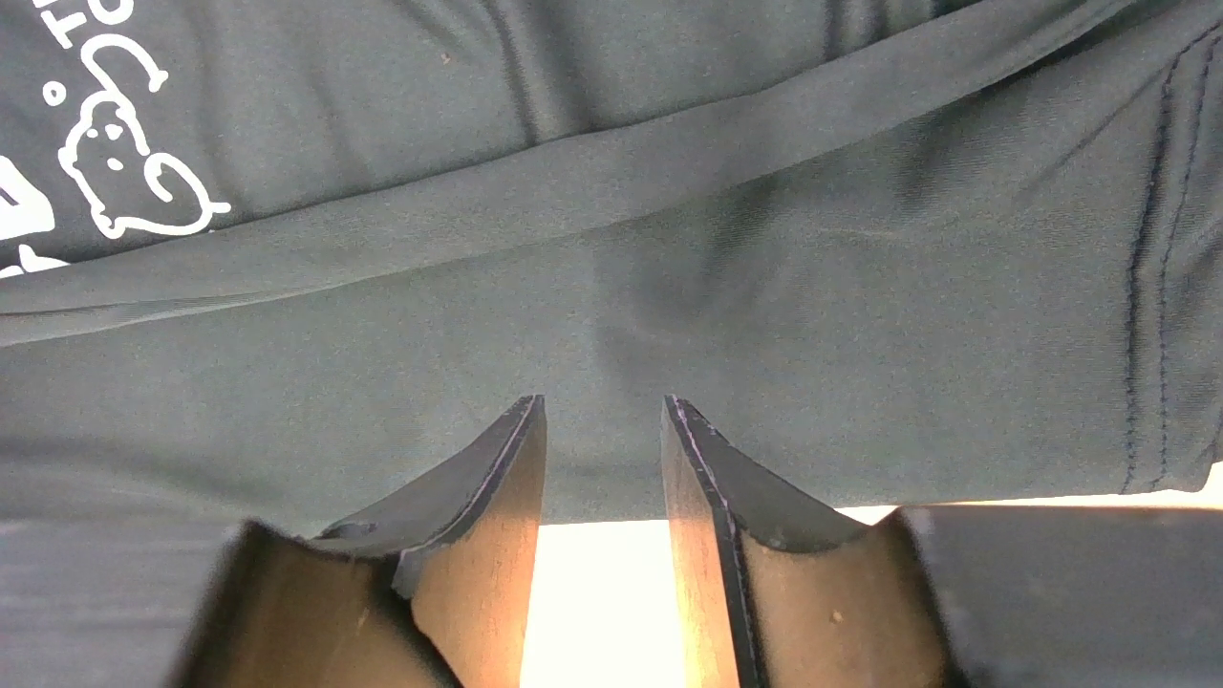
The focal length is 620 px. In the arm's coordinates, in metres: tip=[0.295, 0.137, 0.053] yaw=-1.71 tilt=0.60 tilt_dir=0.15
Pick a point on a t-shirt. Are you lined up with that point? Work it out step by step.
T-shirt: at (834, 216)
Spot straight below the gripper: (627, 358)
Error right in the picture ≈ 0.056 m
Error up in the picture ≈ 0.043 m
Picture right, in the arm's axes = (cos(yaw), sin(yaw)) = (cos(-1.71), sin(-1.71)) = (-0.139, -0.990)
Picture up, in the arm's axes = (-sin(yaw), cos(yaw)) = (0.990, -0.139)
Move = error right × picture right + error up × picture up = 0.056 × (-0.139, -0.990) + 0.043 × (0.990, -0.139) = (0.035, -0.061) m
New position = tip + move = (0.295, 0.137) + (0.035, -0.061) = (0.330, 0.076) m
Length of the move = √(0.035² + (-0.061)²) = 0.070 m
Lined up (within 0.02 m)? 0.070 ≥ 0.02, so no
